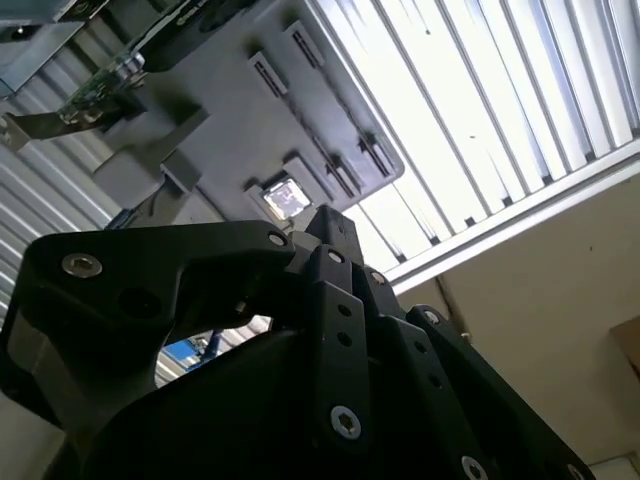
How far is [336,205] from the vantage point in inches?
14.86

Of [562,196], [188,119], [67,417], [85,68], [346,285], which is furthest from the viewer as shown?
[562,196]

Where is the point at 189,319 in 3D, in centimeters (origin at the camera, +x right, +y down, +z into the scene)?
(-3.1, 1.9, 9.5)

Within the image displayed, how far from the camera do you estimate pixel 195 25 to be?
24.7cm

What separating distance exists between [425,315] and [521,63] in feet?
0.976

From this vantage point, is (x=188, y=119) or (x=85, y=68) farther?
(x=85, y=68)

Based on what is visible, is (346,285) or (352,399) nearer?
(352,399)

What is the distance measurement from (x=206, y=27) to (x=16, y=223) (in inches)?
12.05

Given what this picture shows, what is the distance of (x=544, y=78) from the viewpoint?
326 mm

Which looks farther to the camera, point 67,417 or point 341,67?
point 341,67

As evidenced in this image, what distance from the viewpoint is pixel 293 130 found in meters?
0.343

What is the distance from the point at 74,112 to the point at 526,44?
34.2 cm

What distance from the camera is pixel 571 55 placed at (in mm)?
316

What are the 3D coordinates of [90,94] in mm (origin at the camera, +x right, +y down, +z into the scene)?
(-158, -100, 271)

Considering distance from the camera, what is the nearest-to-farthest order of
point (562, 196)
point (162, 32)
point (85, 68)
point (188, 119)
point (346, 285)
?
point (346, 285)
point (162, 32)
point (188, 119)
point (85, 68)
point (562, 196)

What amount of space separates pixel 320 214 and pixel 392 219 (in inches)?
9.91

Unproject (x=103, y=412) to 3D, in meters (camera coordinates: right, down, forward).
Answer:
(-0.034, 0.027, 0.061)

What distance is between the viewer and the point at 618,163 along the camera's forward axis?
36.4cm

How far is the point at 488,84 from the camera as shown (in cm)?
32.9

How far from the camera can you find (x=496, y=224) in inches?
15.76

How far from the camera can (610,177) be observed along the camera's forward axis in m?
0.367

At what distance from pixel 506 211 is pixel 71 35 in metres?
0.411

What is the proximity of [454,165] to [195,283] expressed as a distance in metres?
0.325
